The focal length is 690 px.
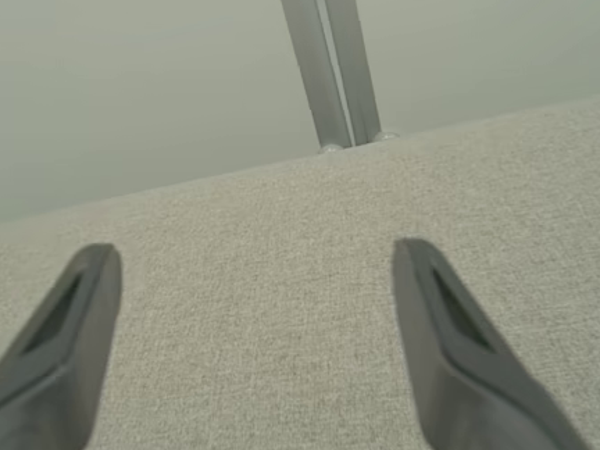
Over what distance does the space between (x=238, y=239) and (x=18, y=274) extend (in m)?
0.156

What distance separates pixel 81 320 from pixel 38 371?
0.035 feet

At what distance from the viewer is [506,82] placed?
2.501 feet

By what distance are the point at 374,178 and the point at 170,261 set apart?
0.139m

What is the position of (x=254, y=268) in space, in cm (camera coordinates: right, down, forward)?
(-2.4, 2.4, 37.4)

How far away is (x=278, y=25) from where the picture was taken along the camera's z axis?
2.423 feet

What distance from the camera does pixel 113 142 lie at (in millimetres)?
815

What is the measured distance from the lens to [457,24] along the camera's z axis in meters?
0.732

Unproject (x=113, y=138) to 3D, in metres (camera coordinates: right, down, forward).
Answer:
(-0.226, -0.105, 0.813)

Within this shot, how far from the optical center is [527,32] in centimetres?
73.4

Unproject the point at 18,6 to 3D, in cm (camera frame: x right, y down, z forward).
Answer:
(-31.3, -24.5, 73.3)

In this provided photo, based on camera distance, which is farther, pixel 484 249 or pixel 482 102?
pixel 482 102

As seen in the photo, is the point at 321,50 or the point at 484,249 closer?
the point at 484,249

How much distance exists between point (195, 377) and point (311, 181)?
19.2 centimetres

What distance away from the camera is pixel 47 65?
30.22 inches

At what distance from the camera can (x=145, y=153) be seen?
2.696 feet

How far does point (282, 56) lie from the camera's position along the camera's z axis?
2.478 ft

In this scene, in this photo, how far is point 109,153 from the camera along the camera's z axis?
2.700 ft

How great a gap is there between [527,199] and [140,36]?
518mm

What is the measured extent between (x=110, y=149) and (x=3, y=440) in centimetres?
78.2
